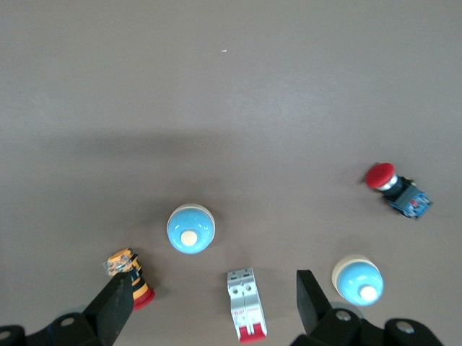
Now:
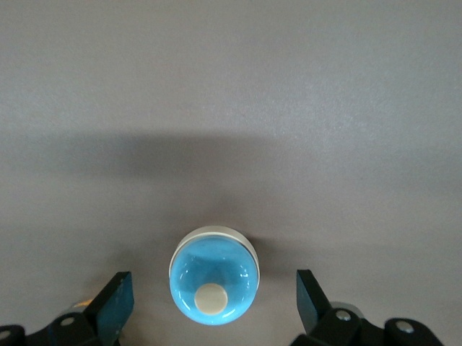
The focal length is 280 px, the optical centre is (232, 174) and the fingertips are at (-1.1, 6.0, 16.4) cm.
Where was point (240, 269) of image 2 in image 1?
[204, 224]
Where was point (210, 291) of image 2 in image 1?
[188, 234]
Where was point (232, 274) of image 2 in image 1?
[199, 226]
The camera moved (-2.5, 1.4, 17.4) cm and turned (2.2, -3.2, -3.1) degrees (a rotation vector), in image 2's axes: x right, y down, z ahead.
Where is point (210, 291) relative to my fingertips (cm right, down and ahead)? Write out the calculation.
In image 1: (188, 234)
Lens distortion: small
With the camera's turn undone = (188, 234) rotated by (-2.2, 3.2, 3.1) degrees = (200, 243)
Shift in y = 243 - 291 = -48 px
Pixels from centre = 243 - 174 = 69 px
Depth = (focal length · move down - pixels from centre · move ahead) / shift = (280 · 1.4 - 69 · 17.4) / (-48) = (392 - 1200.6) / (-48) = -808.6 / (-48) = 16.8 cm
Right of the camera = (x - centre x) · depth / focal length = (210 - 232) · 16.8 / 280 = -1.3 cm
Down from the camera = (y - centre y) · depth / focal length = (291 - 174) · 16.8 / 280 = 7.0 cm
Offset = (right, down, depth) - fingertips = (-1.3, 7.0, 16.8) - (-1.1, 6.0, 16.4) = (-0.2, 1.0, 0.4) cm
Between the fingers? maybe
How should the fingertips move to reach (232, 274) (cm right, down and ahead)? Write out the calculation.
In image 1: (199, 226)
Lens distortion: small
With the camera's turn undone = (199, 226) rotated by (-2.2, 3.2, 3.1) degrees = (212, 235)
Shift in y = 235 - 274 = -39 px
Pixels from centre = 235 - 174 = 61 px
Depth = (focal length · move down - pixels from centre · move ahead) / shift = (280 · 1.4 - 61 · 17.4) / (-39) = (392 - 1061.4) / (-39) = -669.4 / (-39) = 17.2 cm
Right of the camera = (x - centre x) · depth / focal length = (232 - 232) · 17.2 / 280 = 0.0 cm
Down from the camera = (y - centre y) · depth / focal length = (274 - 174) · 17.2 / 280 = 6.1 cm
Offset = (right, down, depth) - fingertips = (0.0, 6.1, 17.2) - (-1.1, 6.0, 16.4) = (1.1, 0.1, 0.8) cm
Between the fingers? maybe
